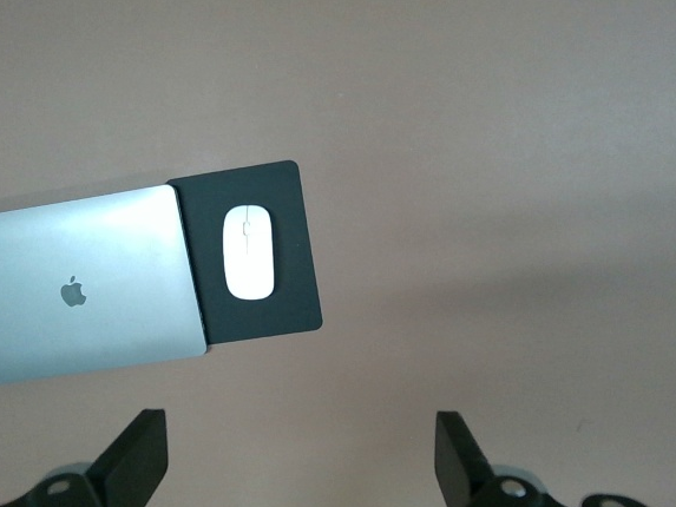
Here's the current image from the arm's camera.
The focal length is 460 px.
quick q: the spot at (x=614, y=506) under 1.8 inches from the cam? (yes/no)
No
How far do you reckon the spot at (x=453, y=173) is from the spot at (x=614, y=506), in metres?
0.477 metres
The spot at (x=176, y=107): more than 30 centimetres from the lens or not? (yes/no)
Yes
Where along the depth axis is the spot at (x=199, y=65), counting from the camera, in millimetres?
528 millimetres
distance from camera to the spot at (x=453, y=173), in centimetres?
54.3 centimetres
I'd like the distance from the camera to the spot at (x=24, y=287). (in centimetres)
54.8 centimetres
